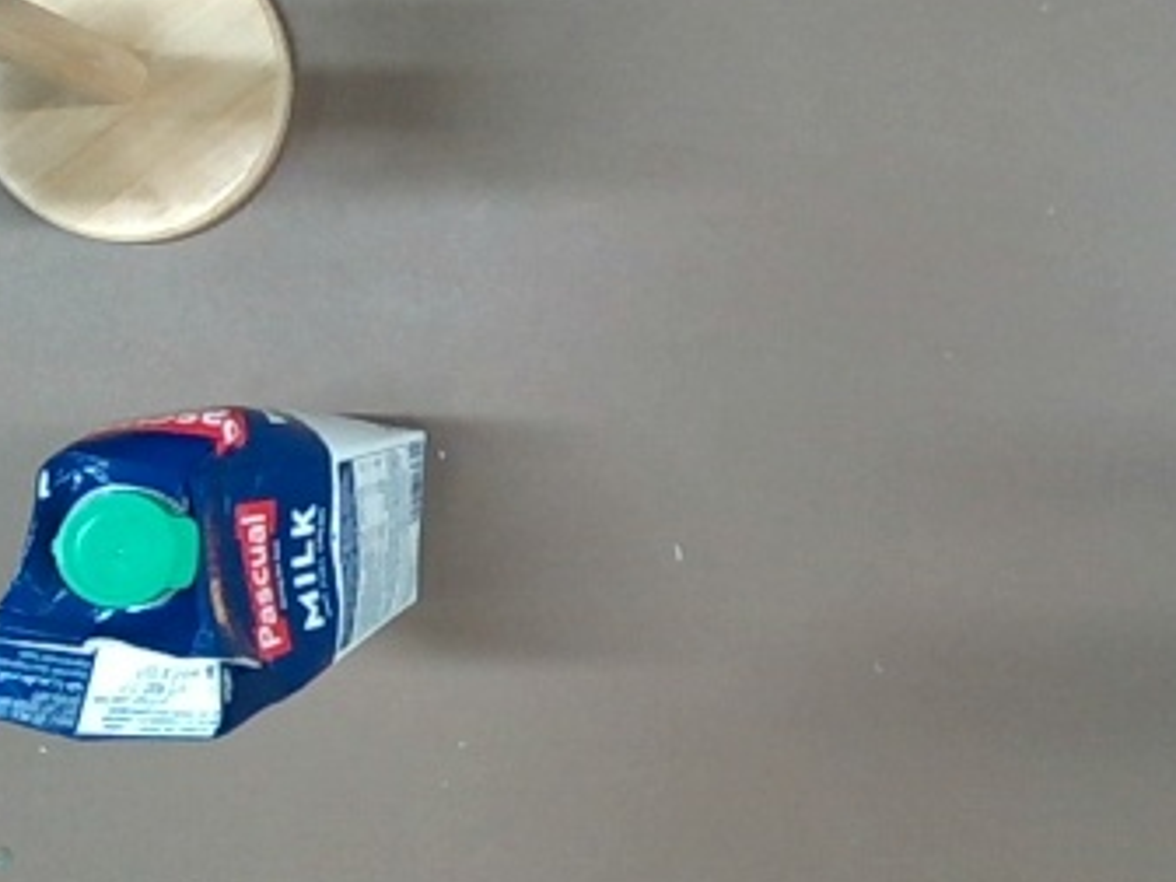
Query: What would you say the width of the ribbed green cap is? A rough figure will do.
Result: 0.04 m.
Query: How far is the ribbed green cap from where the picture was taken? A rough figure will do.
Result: 0.35 m.
